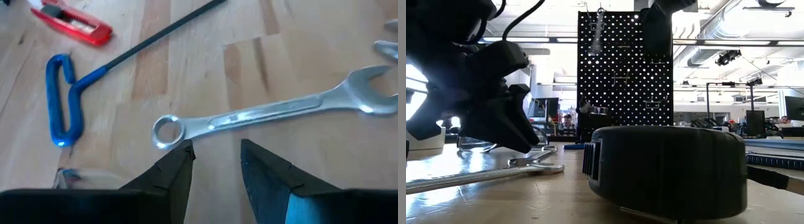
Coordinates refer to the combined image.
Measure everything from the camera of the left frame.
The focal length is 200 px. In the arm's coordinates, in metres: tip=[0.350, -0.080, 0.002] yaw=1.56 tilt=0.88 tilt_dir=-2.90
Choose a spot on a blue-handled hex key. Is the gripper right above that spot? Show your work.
Blue-handled hex key: at (62, 99)
Going straight down, the gripper lands at: (222, 154)
Offset right in the image: about -0.140 m
Offset up in the image: about 0.059 m
Image right, in the arm's axes = (cos(yaw), sin(yaw)) = (cos(1.56), sin(1.56)) = (0.011, 1.000)
Image up, in the arm's axes = (-sin(yaw), cos(yaw)) = (-1.000, 0.011)
Move = offset right * image right + offset up * image up = -0.140 * (0.011, 1.000) + 0.059 * (-1.000, 0.011) = (-0.061, -0.139) m
Goal = tip + move = (0.350, -0.080) + (-0.061, -0.139) = (0.289, -0.219) m
Length of the move = sqrt((-0.061)^2 + (-0.139)^2) = 0.152 m
Lined up (within 0.02 m)? 0.152 >= 0.02, so no
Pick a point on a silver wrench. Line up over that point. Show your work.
Silver wrench: at (267, 112)
Going straight down, the gripper lands at: (222, 154)
Offset right in the image: about 0.029 m
Offset up in the image: about 0.022 m
Image right, in the arm's axes = (cos(yaw), sin(yaw)) = (cos(1.56), sin(1.56)) = (0.011, 1.000)
Image up, in the arm's axes = (-sin(yaw), cos(yaw)) = (-1.000, 0.011)
Move = offset right * image right + offset up * image up = 0.029 * (0.011, 1.000) + 0.022 * (-1.000, 0.011) = (-0.022, 0.029) m
Goal = tip + move = (0.350, -0.080) + (-0.022, 0.029) = (0.328, -0.051) m
Length of the move = sqrt((-0.022)^2 + 0.029^2) = 0.036 m
Already lined up (within 0.02 m)? 0.036 >= 0.02, so no
